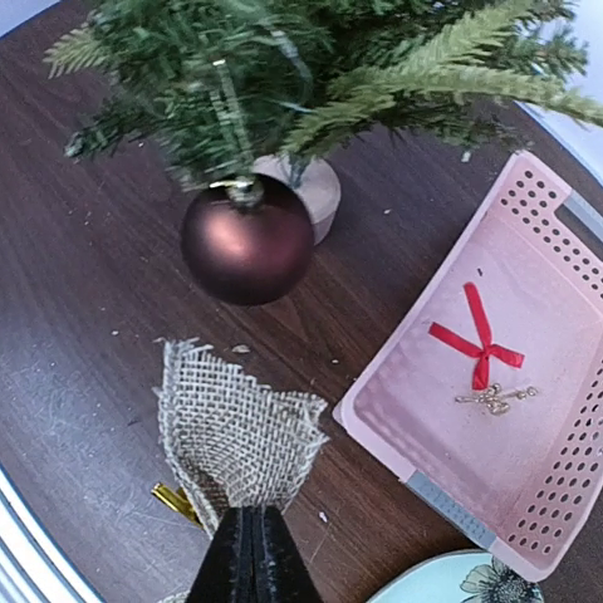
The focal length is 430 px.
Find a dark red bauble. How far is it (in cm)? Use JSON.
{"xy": [248, 256], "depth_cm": 13.8}
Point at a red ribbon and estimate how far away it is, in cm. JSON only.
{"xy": [508, 357], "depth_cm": 33.0}
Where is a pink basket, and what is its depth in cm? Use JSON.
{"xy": [519, 476], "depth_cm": 29.6}
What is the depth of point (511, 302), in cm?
34.7
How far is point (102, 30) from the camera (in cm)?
13.4
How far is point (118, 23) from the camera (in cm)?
13.5
